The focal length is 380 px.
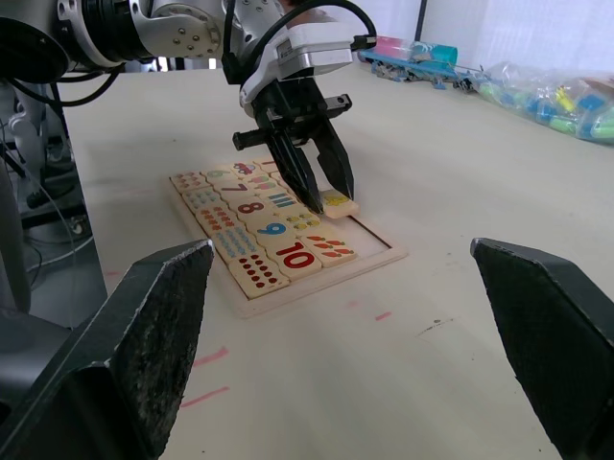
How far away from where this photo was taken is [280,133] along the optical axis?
29.1cm

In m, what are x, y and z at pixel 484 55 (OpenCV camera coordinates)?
(0.410, -0.406, 0.851)

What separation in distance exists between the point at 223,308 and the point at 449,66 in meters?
0.77

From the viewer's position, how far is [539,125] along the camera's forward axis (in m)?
0.55

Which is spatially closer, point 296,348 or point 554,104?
point 296,348

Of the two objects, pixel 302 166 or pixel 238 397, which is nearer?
pixel 238 397

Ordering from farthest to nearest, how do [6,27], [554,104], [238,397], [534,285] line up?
[554,104]
[6,27]
[238,397]
[534,285]

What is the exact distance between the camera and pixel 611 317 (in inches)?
2.43

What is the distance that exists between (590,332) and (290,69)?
23.1 cm

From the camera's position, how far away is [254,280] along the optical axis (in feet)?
0.77

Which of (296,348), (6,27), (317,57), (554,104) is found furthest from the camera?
(554,104)

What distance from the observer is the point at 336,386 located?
0.18m

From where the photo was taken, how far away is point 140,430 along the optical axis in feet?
0.20

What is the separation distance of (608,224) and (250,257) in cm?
30.5

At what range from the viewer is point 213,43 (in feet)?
1.00

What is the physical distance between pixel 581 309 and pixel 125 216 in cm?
30.5

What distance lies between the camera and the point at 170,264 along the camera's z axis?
7.6 cm

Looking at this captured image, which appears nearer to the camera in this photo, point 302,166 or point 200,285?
point 200,285

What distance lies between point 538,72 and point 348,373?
0.65 metres

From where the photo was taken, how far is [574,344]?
0.06 meters

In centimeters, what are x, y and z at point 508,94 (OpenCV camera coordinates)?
(33.7, -22.7, 61.4)

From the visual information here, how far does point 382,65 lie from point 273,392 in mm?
795

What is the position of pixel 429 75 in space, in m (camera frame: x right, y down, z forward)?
(0.251, -0.318, 0.759)
